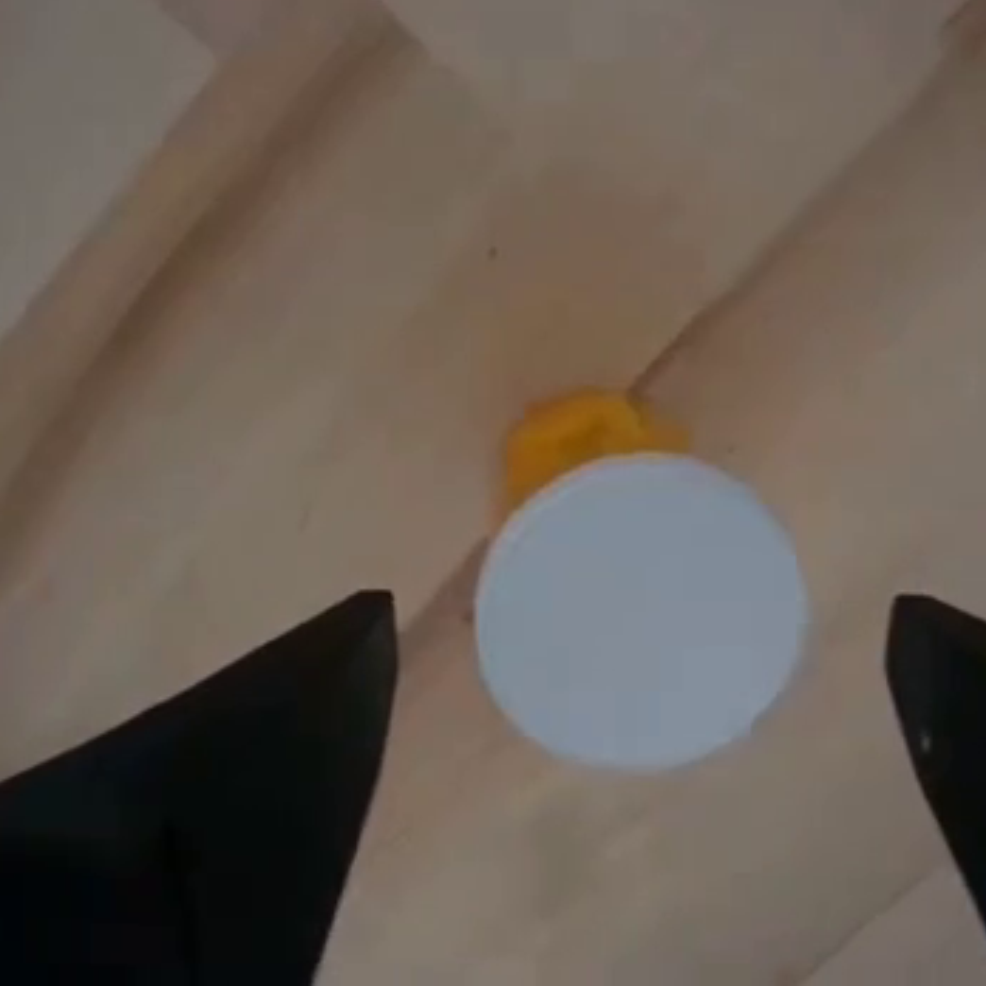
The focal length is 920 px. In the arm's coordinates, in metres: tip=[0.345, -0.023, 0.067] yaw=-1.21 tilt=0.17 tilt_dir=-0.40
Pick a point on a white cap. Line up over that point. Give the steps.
White cap: pixel (641, 599)
Going straight down, the gripper lands at: (642, 610)
Gap right in the picture ≈ -0.001 m
Gap up in the picture ≈ 0.001 m
Picture right, in the arm's axes = (cos(yaw), sin(yaw)) = (cos(-1.21), sin(-1.21)) = (0.353, -0.936)
Picture up, in the arm's axes = (-sin(yaw), cos(yaw)) = (0.936, 0.353)
Move = gap right × picture right + gap up × picture up = -0.001 × (0.353, -0.936) + 0.001 × (0.936, 0.353) = (0.001, 0.001) m
New position = tip + move = (0.345, -0.023) + (0.001, 0.001) = (0.346, -0.022) m
Distance to move = √(0.001² + 0.001²) = 0.001 m
Lined up already (within 0.02 m)? 0.001 < 0.02, so yes
